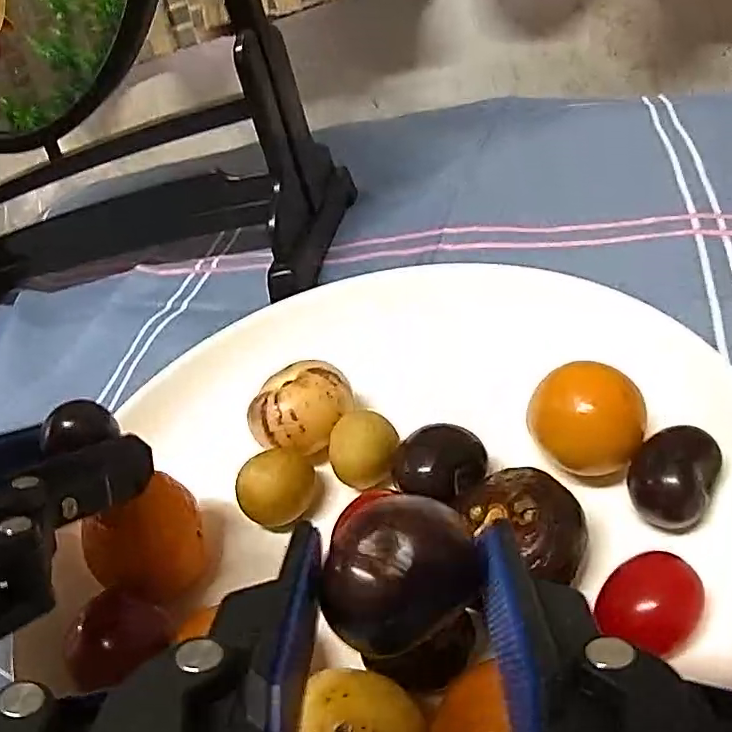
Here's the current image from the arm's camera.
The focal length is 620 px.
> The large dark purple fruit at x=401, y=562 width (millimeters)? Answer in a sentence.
The span of the large dark purple fruit at x=401, y=562 from edge to edge is 31 mm.
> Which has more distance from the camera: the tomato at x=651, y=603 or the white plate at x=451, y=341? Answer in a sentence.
Measured from the camera, the farther of the white plate at x=451, y=341 and the tomato at x=651, y=603 is the white plate.
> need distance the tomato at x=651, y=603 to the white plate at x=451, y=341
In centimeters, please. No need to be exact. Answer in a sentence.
The real-world distance between the tomato at x=651, y=603 and the white plate at x=451, y=341 is approximately 14 cm.
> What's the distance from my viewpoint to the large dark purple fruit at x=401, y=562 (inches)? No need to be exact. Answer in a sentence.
The z-distance from the camera to the large dark purple fruit at x=401, y=562 is 4 in.
